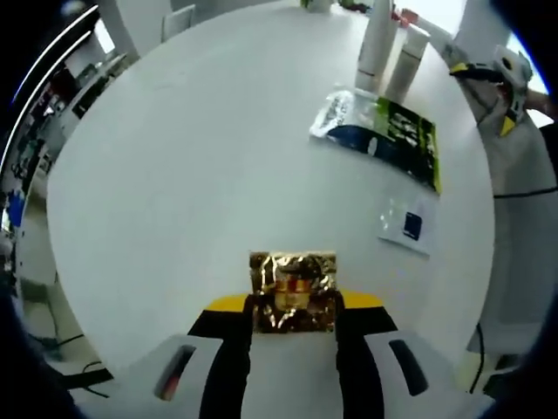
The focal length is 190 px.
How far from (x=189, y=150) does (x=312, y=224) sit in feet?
0.502

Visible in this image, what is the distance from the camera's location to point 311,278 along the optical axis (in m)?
0.116

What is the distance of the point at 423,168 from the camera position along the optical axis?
15.9cm

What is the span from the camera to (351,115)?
18.3 centimetres

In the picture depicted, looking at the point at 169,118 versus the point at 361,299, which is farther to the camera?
the point at 169,118

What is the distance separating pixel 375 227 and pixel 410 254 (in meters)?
0.044

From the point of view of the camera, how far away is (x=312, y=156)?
169 mm

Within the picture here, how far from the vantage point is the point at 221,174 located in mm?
168

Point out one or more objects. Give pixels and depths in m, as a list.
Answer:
- gold foil sachet (293, 291): 0.112 m

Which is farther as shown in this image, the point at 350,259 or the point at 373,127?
the point at 373,127

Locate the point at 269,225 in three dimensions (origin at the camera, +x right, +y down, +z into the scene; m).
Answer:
(-0.011, 0.014, 0.149)

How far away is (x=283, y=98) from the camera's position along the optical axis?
20.1cm

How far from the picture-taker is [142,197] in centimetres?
16.5

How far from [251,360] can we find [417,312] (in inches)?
5.91

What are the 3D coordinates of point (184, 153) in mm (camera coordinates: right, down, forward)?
(-110, -62, 180)

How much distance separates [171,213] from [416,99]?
1.243 feet

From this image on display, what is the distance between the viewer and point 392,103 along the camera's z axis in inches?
7.46

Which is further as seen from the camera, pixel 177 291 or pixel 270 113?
pixel 270 113
